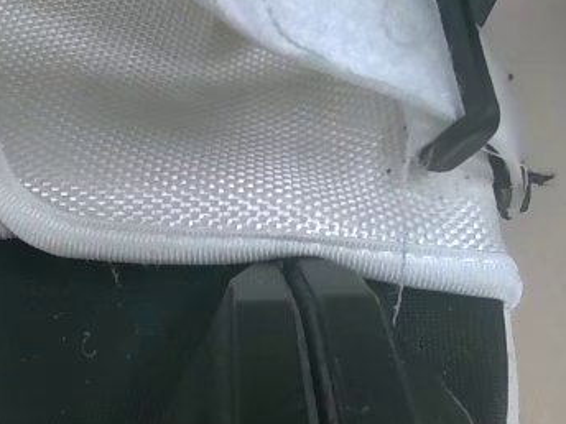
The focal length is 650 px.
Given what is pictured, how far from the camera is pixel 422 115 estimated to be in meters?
0.099

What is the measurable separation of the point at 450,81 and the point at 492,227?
0.028 m

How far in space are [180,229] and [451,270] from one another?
42mm

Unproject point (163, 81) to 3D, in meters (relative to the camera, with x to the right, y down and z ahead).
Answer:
(-0.020, -0.022, 0.109)

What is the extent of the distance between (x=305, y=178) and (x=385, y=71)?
20 mm

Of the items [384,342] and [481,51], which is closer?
[384,342]

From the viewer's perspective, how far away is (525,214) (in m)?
0.130

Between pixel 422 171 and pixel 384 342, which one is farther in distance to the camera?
pixel 422 171

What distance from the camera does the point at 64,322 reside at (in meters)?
0.096

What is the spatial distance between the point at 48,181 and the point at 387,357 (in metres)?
0.062

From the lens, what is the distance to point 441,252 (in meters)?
0.102

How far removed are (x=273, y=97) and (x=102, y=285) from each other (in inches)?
1.63

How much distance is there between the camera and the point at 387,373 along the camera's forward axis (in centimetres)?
6.3

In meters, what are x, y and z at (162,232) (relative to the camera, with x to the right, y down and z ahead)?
(-0.018, 0.003, 0.094)

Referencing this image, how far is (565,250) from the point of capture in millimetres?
125

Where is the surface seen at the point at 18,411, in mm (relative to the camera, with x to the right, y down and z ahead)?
(-39, 29, 91)

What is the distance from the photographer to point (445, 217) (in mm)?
106

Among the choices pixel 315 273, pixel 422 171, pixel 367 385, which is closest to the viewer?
pixel 367 385

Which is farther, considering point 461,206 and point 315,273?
point 461,206

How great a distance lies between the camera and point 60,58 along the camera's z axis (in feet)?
0.361

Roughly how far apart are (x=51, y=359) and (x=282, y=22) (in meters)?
0.059

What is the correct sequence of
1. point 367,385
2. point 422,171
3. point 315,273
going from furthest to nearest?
point 422,171, point 315,273, point 367,385

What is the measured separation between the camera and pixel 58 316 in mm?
96
